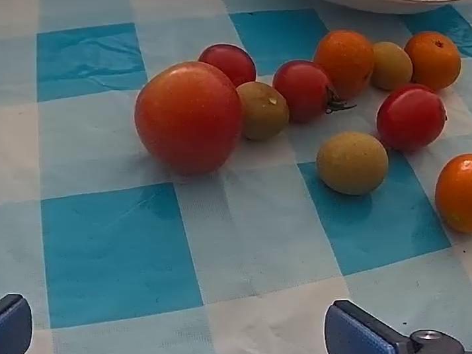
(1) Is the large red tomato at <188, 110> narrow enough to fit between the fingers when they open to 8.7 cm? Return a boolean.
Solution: True
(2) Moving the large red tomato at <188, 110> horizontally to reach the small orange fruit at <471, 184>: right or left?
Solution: right
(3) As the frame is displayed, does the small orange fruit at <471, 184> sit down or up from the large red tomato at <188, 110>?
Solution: down
